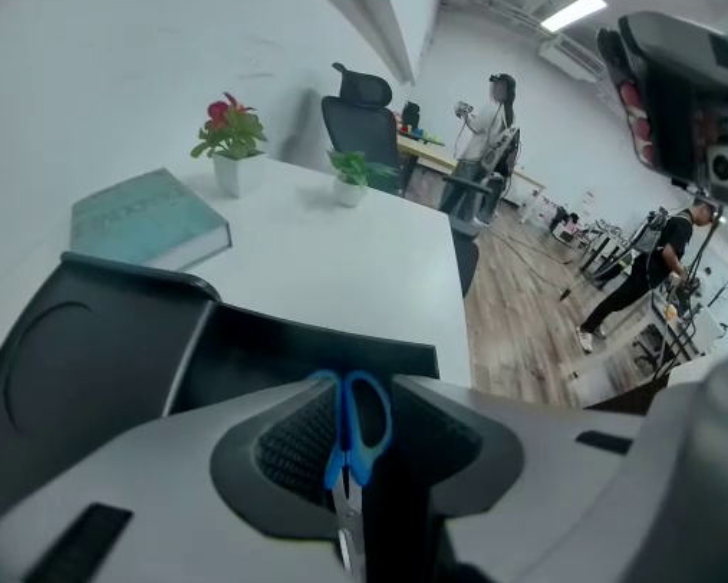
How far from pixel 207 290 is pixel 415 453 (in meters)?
0.135

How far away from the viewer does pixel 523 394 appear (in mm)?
1024

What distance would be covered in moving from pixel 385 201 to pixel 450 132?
4487 millimetres

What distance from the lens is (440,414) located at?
7.3 centimetres

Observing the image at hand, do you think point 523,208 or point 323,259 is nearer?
point 323,259

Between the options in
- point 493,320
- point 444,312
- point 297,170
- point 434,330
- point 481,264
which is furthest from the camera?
point 481,264

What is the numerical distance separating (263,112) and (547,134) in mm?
5245

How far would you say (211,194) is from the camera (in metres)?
0.295

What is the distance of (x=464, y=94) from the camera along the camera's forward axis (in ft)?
9.508

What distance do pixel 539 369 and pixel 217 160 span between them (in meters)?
1.800

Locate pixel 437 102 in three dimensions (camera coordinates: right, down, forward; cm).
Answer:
(140.7, -357.0, 312.7)

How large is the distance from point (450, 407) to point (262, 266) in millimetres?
222

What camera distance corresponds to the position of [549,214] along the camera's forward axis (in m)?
3.538

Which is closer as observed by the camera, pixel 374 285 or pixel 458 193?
pixel 374 285

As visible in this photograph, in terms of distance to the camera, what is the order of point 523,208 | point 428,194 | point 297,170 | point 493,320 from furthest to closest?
point 523,208, point 428,194, point 493,320, point 297,170

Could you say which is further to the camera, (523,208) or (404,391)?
(523,208)

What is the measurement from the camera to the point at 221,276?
0.203 meters

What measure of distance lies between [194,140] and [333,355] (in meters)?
0.568

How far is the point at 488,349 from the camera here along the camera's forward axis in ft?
3.952

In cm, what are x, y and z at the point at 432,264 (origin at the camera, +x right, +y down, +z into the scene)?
(10.0, -3.8, 30.4)

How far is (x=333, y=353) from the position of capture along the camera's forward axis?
0.145 meters

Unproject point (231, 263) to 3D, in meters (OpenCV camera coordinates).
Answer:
(-0.146, -0.029, 0.217)

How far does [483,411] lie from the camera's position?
0.210 feet
